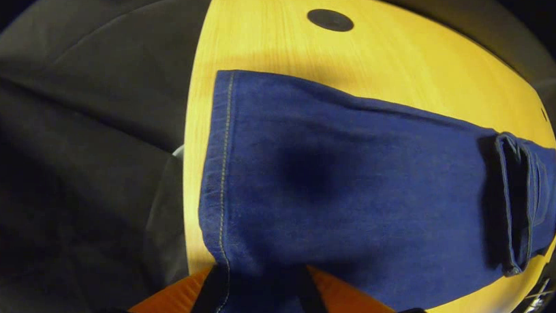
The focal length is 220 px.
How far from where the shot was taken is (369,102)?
0.544 feet

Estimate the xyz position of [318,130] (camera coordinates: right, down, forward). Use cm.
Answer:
(3.0, -2.2, 15.7)

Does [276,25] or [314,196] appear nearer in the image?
[314,196]

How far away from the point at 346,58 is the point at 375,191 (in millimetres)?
147

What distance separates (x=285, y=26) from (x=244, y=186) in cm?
20.2

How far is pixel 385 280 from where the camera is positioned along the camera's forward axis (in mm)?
125

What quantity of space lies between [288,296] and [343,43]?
0.264 m

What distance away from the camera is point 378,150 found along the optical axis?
0.513 feet

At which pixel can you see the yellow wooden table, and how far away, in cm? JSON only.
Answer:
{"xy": [406, 51], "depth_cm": 20.4}

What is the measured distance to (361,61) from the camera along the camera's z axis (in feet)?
0.629

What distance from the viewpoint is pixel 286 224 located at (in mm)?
136

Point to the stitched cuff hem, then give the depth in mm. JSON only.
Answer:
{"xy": [222, 173], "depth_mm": 144}

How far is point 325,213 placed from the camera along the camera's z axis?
14.1cm

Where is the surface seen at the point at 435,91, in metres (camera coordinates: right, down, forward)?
(0.175, -0.089, 0.187)

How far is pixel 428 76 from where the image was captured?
0.193 metres

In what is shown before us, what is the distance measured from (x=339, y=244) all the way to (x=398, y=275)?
0.208ft

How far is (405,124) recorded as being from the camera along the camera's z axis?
164 mm
